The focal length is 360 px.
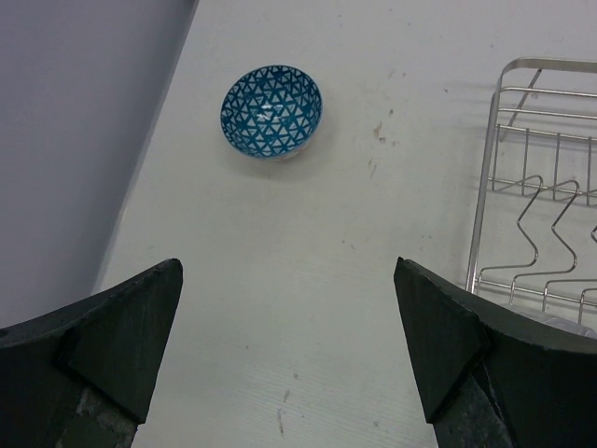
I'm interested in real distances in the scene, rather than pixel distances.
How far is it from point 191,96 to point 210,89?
0.092ft

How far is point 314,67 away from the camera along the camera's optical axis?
1.555 feet

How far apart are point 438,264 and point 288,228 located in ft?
0.563

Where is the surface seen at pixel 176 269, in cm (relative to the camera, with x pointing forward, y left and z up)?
(14.6, 5.1, -1.7)

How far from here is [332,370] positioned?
0.382 metres

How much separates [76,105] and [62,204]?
0.383ft

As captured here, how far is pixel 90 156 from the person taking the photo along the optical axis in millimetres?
451

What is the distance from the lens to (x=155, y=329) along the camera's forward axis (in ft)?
0.401

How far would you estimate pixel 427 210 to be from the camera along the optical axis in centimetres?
40.5

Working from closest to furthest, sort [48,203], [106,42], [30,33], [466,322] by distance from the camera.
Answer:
[466,322] → [30,33] → [48,203] → [106,42]

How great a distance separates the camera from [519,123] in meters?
0.409

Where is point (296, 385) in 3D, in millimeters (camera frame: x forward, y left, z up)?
(384, 9, -168)

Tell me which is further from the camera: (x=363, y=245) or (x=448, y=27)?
(x=448, y=27)

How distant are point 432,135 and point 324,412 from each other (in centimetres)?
32.9

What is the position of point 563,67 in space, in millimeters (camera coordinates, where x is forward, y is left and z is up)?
(310, -224, 137)

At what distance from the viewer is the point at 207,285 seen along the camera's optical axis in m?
0.428

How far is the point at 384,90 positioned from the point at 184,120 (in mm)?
266

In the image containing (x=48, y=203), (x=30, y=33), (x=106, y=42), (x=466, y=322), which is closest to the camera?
(x=466, y=322)

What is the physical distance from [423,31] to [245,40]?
0.238 meters

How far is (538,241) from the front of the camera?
375 millimetres

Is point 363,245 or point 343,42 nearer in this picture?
point 363,245

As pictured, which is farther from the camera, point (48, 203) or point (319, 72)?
point (319, 72)

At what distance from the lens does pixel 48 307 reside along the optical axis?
0.436m
